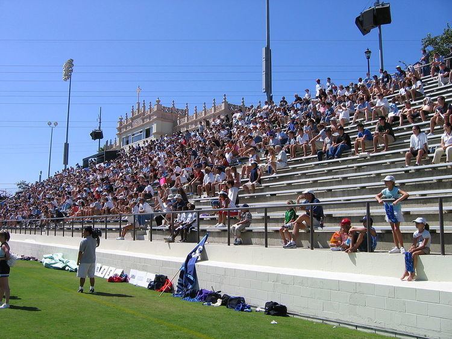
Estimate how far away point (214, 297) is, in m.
10.78
